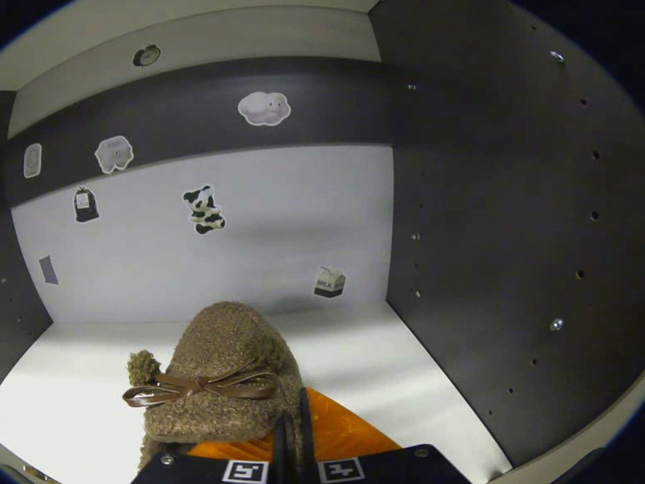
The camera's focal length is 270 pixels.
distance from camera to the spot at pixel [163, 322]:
29 cm
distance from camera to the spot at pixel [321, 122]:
25 cm
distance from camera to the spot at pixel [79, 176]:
20 cm
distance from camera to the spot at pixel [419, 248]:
26 cm
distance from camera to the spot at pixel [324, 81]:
23 cm
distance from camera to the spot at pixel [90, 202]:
21 cm
